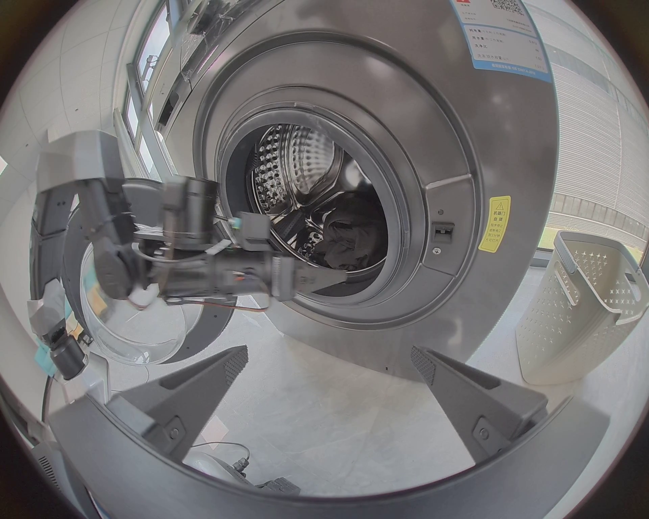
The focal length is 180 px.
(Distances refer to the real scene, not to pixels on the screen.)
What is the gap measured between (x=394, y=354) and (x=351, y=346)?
11.1 cm

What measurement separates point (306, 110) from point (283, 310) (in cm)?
44.7

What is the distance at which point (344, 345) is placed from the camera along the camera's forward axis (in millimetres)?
420

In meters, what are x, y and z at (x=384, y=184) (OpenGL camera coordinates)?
(0.054, 0.068, -0.149)

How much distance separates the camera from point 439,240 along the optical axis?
15.5 centimetres

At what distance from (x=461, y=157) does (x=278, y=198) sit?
539 mm

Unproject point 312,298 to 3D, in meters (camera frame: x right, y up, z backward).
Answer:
(-0.027, -0.082, -0.358)

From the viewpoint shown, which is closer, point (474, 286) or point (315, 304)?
point (474, 286)

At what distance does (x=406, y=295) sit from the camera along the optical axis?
8.75 inches

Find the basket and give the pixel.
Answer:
(560, 324)

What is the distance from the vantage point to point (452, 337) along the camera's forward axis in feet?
0.712

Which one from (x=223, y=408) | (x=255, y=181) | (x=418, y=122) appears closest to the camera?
(x=418, y=122)

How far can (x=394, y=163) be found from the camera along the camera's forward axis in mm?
135

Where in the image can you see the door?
[136,324]

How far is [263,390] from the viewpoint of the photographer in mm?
479

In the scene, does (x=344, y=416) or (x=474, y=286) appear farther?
(x=344, y=416)

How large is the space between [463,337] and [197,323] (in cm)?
51.7

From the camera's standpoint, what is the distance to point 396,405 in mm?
358

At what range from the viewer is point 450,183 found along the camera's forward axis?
0.120 meters
